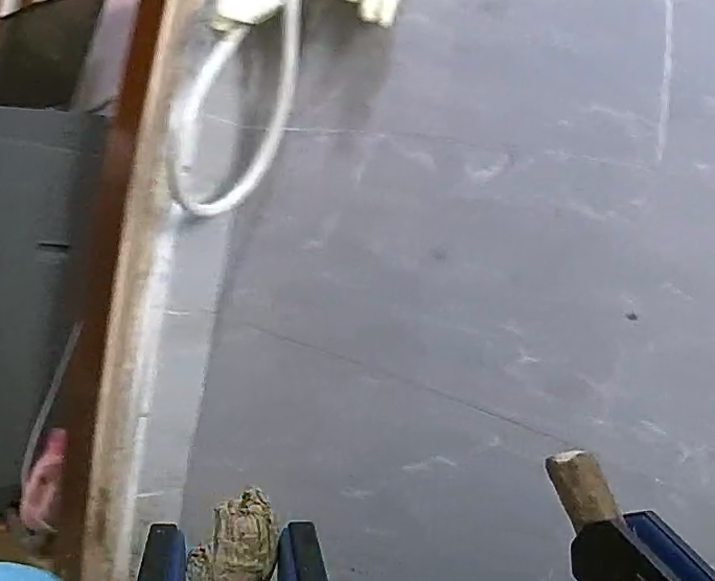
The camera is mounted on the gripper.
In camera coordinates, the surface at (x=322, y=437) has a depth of 0.825m.
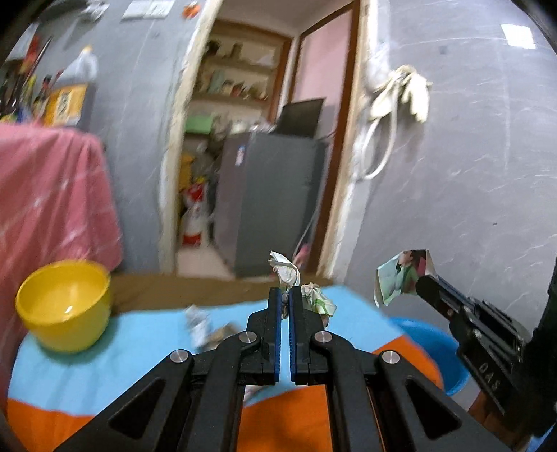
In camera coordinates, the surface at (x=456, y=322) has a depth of 0.099m.
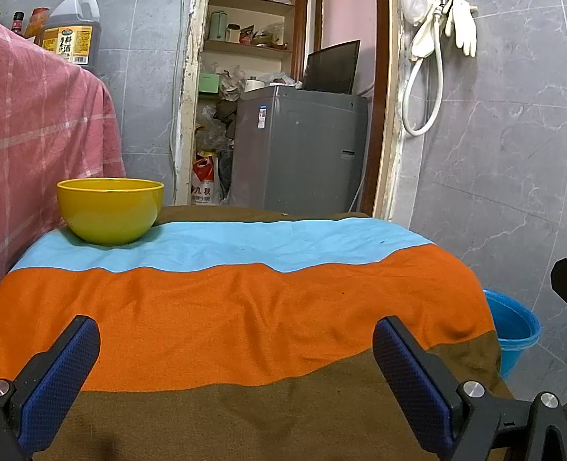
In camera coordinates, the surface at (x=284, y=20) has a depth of 2.016m.
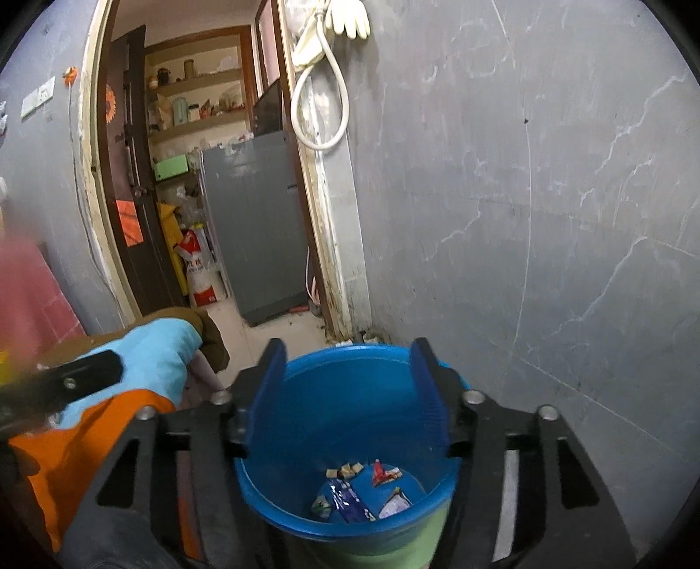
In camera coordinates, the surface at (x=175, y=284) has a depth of 1.394m.
